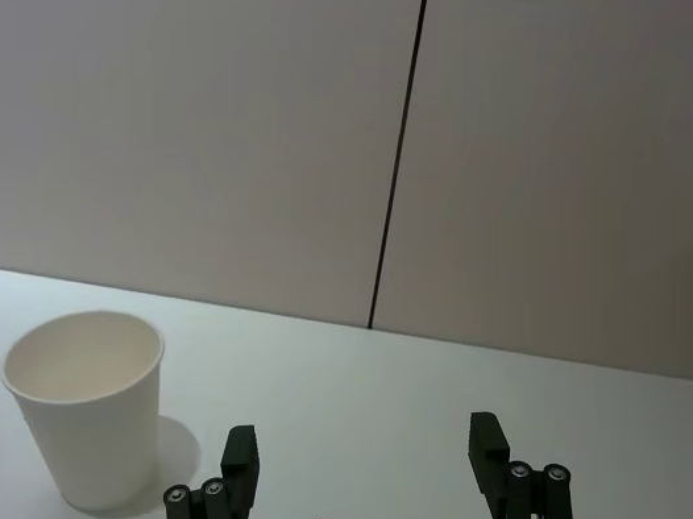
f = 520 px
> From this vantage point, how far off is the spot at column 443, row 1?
38.4cm from the camera.
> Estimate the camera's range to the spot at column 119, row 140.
The spot at column 119, row 140 sits about 47.6cm away.
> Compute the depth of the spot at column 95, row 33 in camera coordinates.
Roughly 43.6cm.
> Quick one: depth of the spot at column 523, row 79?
Maybe 39.7cm.
